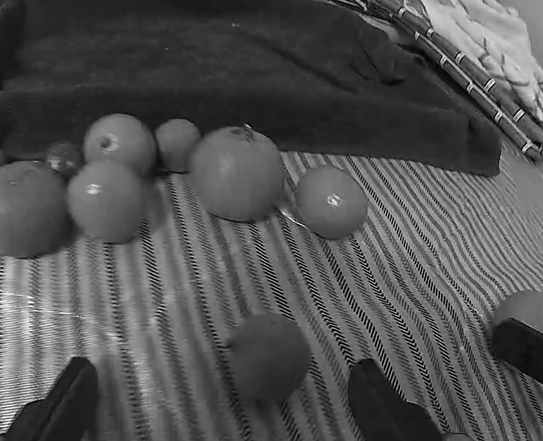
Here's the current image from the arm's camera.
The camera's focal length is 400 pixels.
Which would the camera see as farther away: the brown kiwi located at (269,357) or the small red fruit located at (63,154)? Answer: the small red fruit
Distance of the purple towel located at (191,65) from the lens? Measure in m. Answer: 0.260 m
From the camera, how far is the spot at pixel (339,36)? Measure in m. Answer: 0.349 m
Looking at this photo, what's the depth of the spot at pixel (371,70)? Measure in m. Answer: 0.318 m
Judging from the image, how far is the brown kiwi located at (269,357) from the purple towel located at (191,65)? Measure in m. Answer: 0.217 m
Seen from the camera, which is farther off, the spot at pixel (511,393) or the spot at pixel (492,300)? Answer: the spot at pixel (492,300)
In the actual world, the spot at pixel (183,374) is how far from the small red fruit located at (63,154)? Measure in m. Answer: 0.106 m
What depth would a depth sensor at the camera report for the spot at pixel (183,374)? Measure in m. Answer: 0.124 m
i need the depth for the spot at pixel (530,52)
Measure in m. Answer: 0.364 m
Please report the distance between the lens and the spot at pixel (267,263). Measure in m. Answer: 0.167 m
